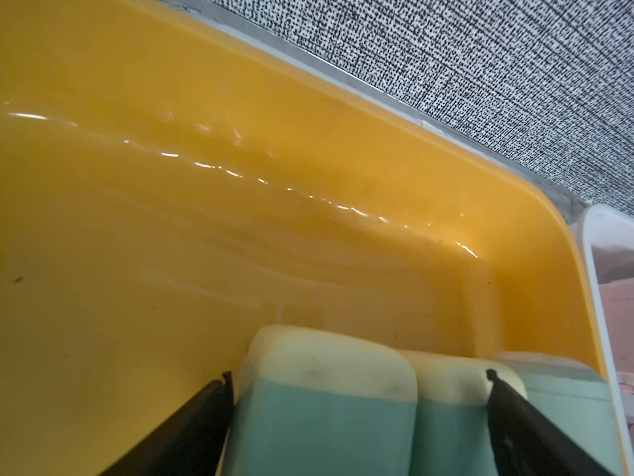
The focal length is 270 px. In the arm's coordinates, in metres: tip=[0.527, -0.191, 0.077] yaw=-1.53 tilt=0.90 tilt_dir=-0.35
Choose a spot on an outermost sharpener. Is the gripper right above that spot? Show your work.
Outermost sharpener: pixel (322, 412)
Where the gripper would land: (353, 392)
Gap right in the picture ≈ -0.017 m
Gap up in the picture ≈ -0.001 m
Picture right, in the arm's axes = (cos(yaw), sin(yaw)) = (cos(-1.53), sin(-1.53)) = (0.041, -0.999)
Picture up, in the arm's axes = (-sin(yaw), cos(yaw)) = (0.999, 0.041)
Move = gap right × picture right + gap up × picture up = -0.017 × (0.041, -0.999) + (-0.001) × (0.999, 0.041) = (-0.002, 0.017) m
Target = tip + move = (0.527, -0.191) + (-0.002, 0.017) = (0.525, -0.174) m
Length of the move = √((-0.002)² + 0.017²) = 0.017 m
Lined up (within 0.02 m)? 0.017 < 0.02, so yes
